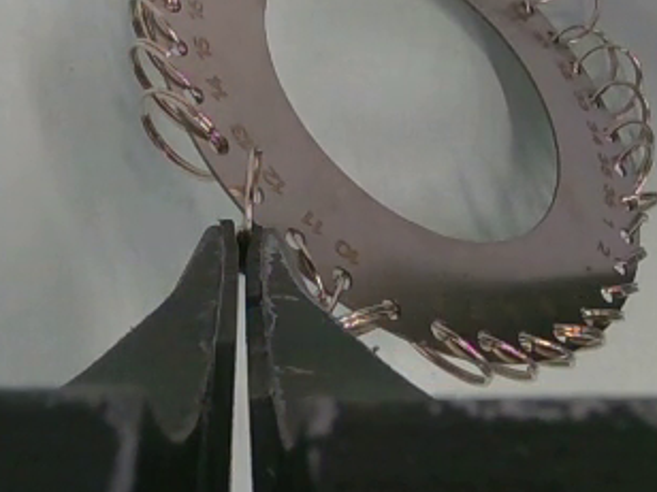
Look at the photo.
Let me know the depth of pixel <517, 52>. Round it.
Its depth is about 24 centimeters.
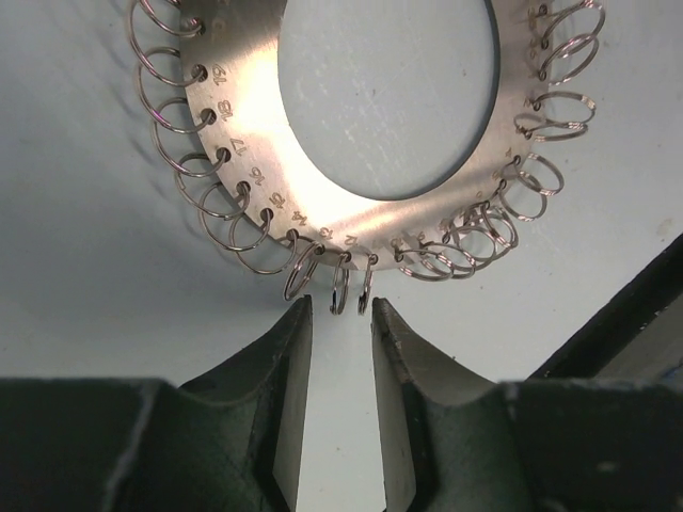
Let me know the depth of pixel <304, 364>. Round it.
Its depth is about 12 centimeters.
